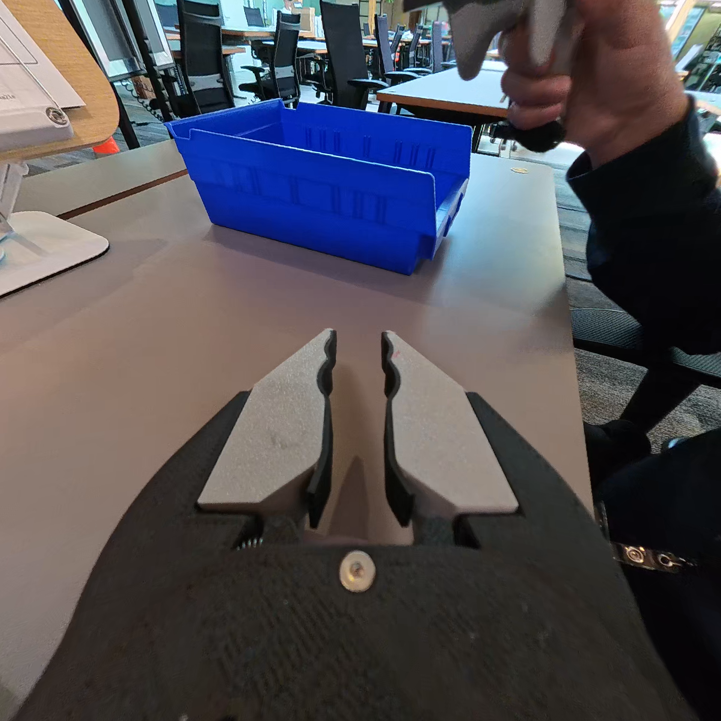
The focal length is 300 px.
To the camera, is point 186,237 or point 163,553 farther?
point 186,237

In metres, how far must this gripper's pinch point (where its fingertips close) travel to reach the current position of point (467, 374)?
0.12

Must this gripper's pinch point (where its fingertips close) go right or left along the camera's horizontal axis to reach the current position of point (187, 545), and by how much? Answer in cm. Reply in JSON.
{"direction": "left", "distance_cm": 3.2}

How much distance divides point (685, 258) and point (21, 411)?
0.54 metres

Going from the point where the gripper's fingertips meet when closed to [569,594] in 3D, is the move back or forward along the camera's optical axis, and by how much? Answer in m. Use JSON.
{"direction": "back", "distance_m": 0.102}

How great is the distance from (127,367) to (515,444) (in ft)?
0.85

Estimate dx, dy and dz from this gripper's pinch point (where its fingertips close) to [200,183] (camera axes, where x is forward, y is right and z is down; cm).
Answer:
(19.0, -18.0, -18.7)

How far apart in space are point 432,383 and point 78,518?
0.19 metres

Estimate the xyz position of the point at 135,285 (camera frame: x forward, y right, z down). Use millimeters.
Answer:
(290, -216, -71)

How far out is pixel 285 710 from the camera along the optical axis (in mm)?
37

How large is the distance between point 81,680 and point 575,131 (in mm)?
392

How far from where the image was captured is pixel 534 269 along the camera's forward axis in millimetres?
352

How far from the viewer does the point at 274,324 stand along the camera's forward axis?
0.26m

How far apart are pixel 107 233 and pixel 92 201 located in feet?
0.36

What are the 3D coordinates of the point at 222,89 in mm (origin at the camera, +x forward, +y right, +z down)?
(2547, -1162, -2284)

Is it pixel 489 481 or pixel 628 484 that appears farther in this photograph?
pixel 628 484

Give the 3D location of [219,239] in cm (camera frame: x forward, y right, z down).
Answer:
(35.9, -16.8, -14.3)

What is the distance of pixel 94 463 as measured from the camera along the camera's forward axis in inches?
6.91

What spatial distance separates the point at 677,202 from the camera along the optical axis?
10.17 inches

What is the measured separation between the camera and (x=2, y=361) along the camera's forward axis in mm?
221

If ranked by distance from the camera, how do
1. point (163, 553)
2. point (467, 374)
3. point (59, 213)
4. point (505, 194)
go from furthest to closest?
point (505, 194) → point (59, 213) → point (467, 374) → point (163, 553)

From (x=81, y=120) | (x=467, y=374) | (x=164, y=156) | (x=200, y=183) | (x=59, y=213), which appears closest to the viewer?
(x=467, y=374)

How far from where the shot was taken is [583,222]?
2.40 m

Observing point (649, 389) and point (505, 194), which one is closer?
point (649, 389)

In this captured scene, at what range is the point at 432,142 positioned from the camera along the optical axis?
0.40m

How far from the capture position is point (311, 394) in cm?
9.3

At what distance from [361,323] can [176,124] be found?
28.9cm
